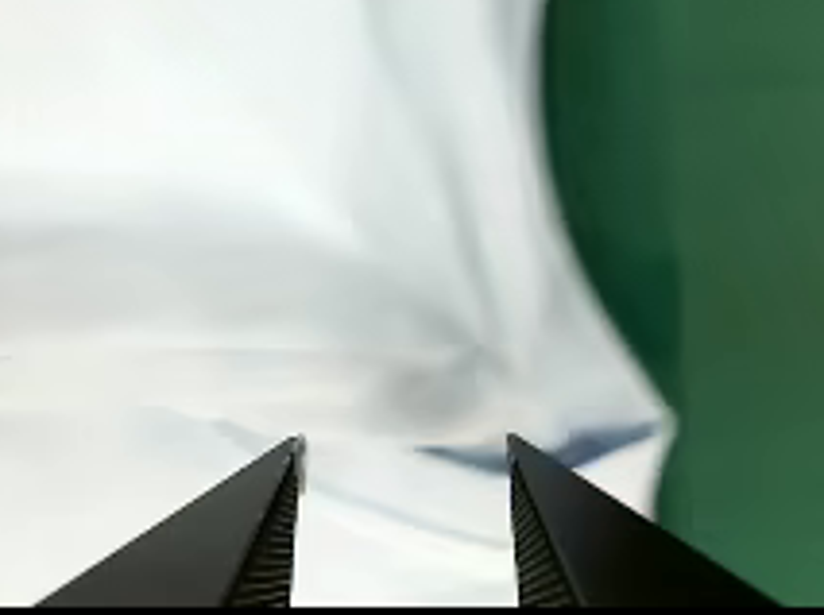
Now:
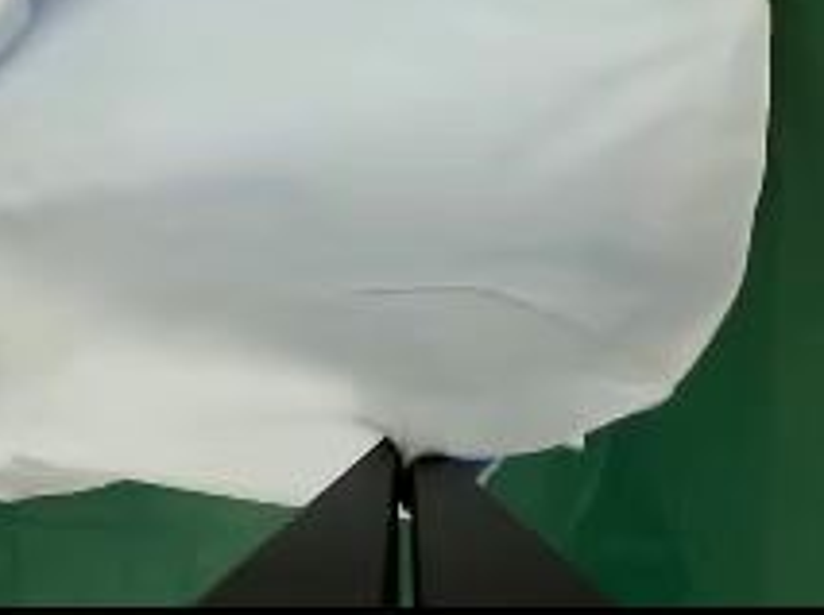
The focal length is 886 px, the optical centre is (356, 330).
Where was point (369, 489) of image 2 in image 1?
on the gripper
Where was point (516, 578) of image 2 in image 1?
on the gripper
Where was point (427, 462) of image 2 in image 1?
on the gripper
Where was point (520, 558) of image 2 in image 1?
on the gripper
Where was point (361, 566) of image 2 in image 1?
on the gripper
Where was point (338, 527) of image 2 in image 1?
on the gripper
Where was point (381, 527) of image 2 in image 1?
on the gripper
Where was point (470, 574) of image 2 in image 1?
on the gripper
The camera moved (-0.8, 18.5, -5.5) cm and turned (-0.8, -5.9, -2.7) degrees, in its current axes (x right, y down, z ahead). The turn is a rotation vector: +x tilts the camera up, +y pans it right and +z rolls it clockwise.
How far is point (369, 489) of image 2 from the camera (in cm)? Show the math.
Same point in image 1: it moves with the camera, so can't triangulate
Estimated depth ~ 14.1 cm
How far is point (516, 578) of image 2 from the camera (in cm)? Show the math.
Same point in image 1: it moves with the camera, so can't triangulate
Estimated depth ~ 11.1 cm
